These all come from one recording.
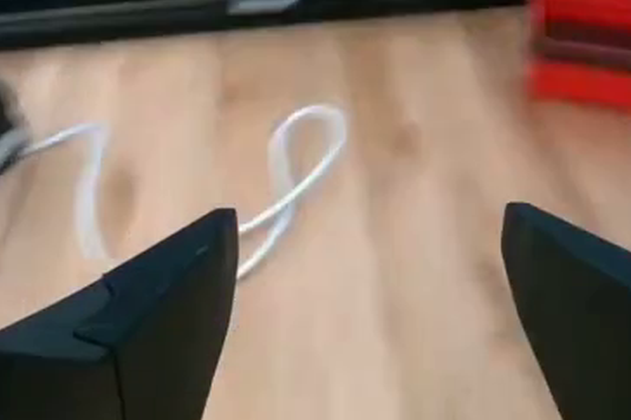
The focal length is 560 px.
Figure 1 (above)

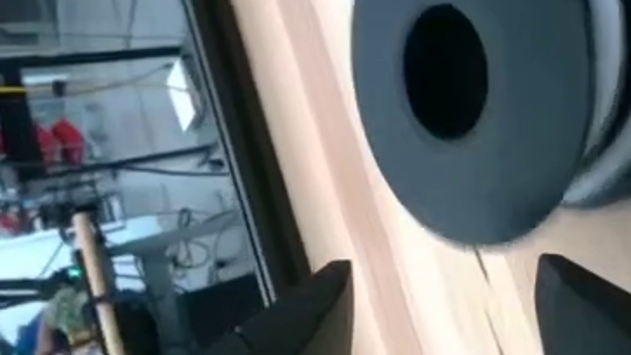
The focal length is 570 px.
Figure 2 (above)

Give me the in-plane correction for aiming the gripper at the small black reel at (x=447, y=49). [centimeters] Left: 0.1cm, up: 4.2cm.
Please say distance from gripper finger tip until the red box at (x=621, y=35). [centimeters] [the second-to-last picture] About 38.7cm.
